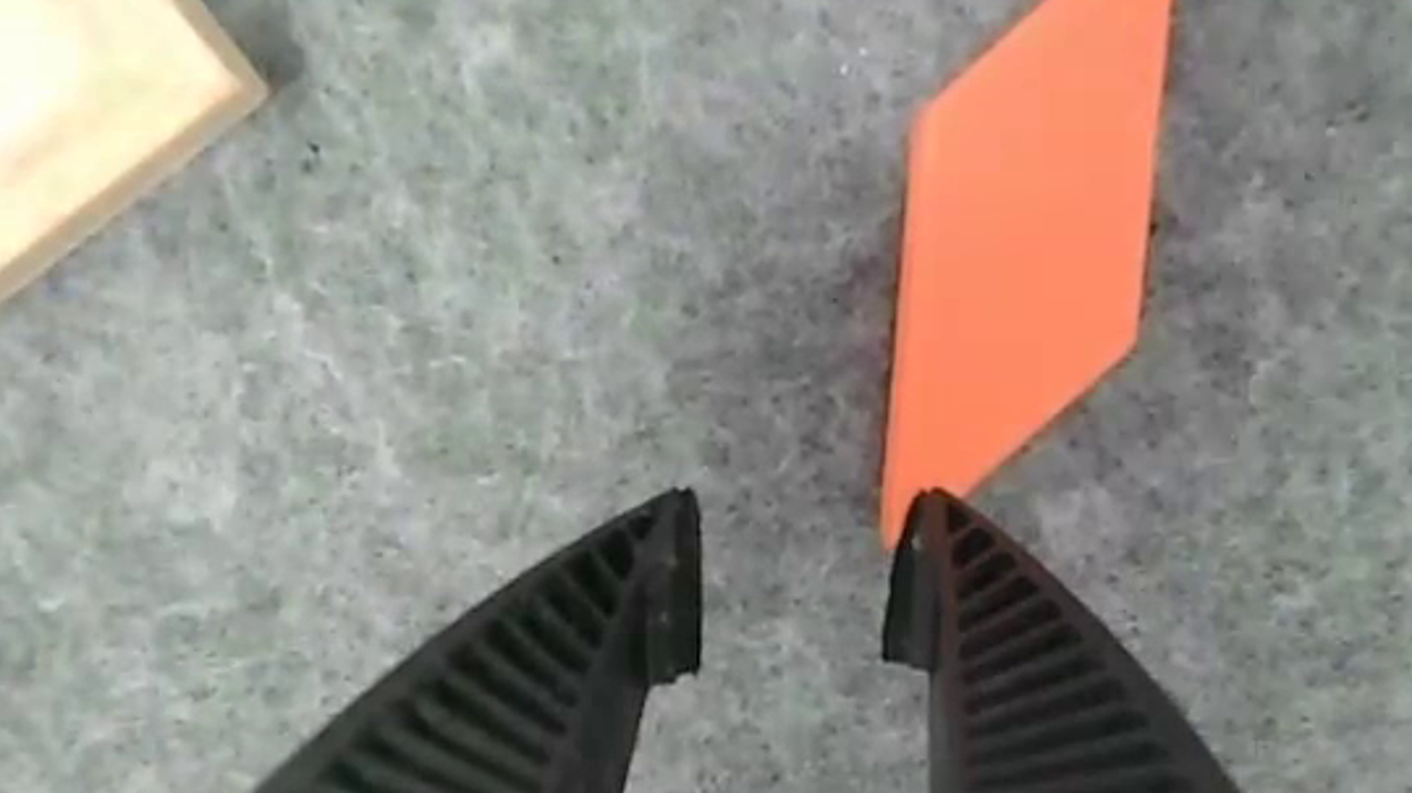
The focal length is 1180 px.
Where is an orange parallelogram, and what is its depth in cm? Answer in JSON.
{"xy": [1030, 168], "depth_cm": 12.6}
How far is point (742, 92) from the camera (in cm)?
13.1
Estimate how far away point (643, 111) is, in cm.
13.1
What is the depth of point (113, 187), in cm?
13.0
